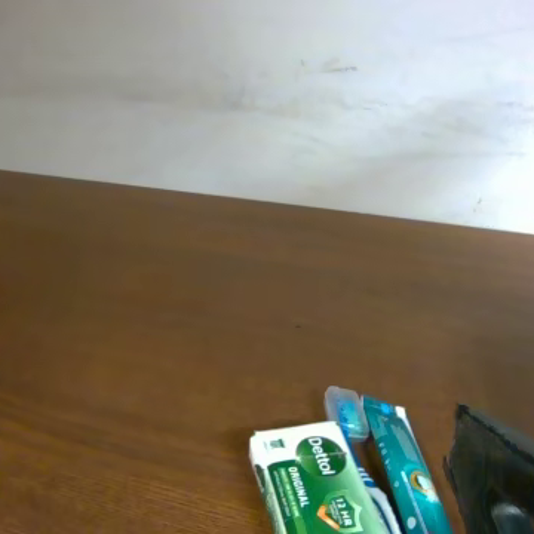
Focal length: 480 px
Horizontal and vertical move so the jaws point at the teal toothpaste box at pixel (x=420, y=509)?
[A] 10.2 cm to the right, 14.8 cm up [B] 10.2 cm to the left, 14.8 cm up [C] 10.2 cm to the left, 14.8 cm down [D] 10.2 cm to the right, 14.8 cm down
[D] 10.2 cm to the right, 14.8 cm down
how far in front of the tool tip is the teal toothpaste box at pixel (x=420, y=509), along the approach
[A] 4.9 cm [B] 9.6 cm [C] 6.9 cm [D] 13.5 cm
[B] 9.6 cm
